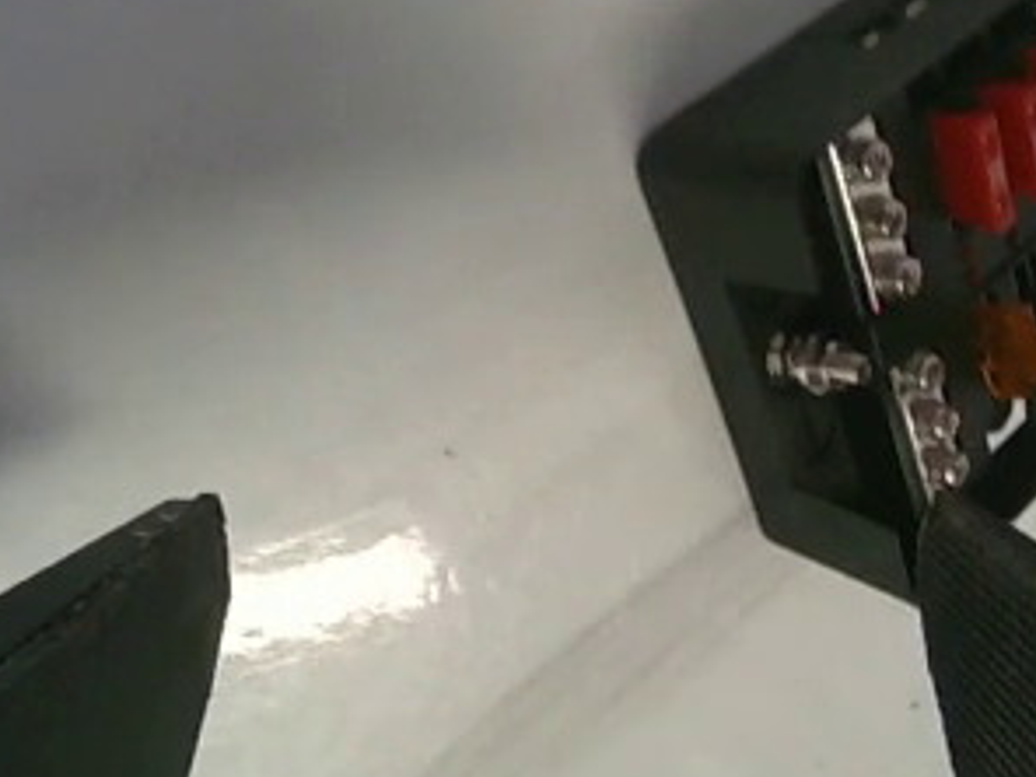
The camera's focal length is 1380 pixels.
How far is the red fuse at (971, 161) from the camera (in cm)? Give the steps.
Actual size ≈ 1.9 cm
Edge pixels: (962, 112), (984, 229)
Size in pixels = √((984 − 962)² + (229 − 112)²) = 119 px
Distance from the camera = focal length × actual size ÷ size in pixels = 1380 × 1.9 ÷ 119 = 22.0 cm
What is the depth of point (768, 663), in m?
0.253
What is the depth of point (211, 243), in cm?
17.0
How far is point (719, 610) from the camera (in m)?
0.242
